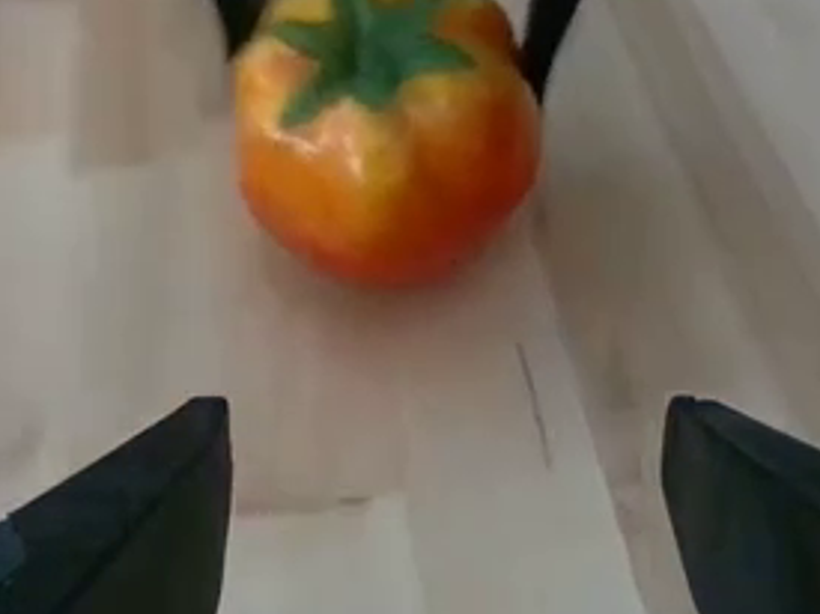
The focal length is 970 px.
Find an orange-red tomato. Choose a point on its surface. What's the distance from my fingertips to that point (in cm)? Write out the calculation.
Where the fingertips would meet: pixel (453, 437), depth: about 11.0 cm
Orange-red tomato: pixel (386, 96), depth: about 21.8 cm
Forward = object depth - fingertip depth = 21.8 - 11.0 = 10.8 cm
Right of the fingertips: about -0.5 cm
Down from the fingertips: about -5.8 cm
Total distance = sqrt(forward^2 + right^2 + down^2) = sqrt(10.8^2 + (-0.5)^2 + (-5.8)^2) = 12.3 cm
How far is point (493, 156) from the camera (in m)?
0.223
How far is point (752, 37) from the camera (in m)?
0.290
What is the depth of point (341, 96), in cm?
21.9
